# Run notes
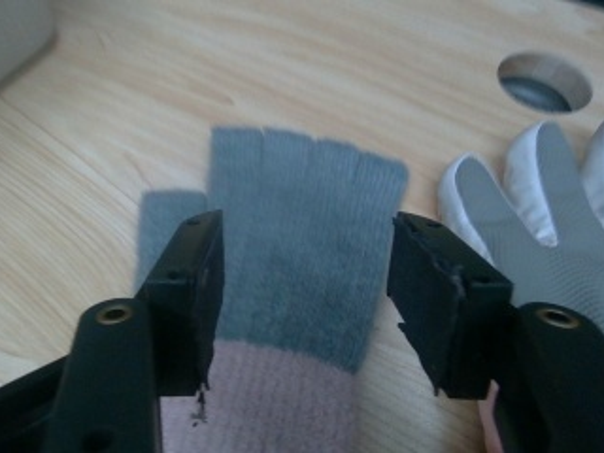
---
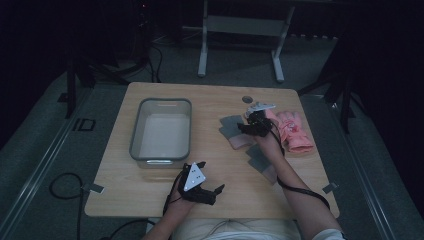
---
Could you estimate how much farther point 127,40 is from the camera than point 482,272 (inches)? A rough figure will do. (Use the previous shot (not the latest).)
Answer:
6 inches.
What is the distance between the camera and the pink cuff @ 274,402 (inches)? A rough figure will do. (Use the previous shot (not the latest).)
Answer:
5 inches.
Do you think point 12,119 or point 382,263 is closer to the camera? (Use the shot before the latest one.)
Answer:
Point 382,263.
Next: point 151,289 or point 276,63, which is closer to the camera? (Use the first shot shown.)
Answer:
Point 151,289.
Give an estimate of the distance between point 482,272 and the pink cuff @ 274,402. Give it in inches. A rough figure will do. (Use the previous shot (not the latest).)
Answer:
3 inches.
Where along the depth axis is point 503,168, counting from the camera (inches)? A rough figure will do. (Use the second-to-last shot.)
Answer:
8 inches.
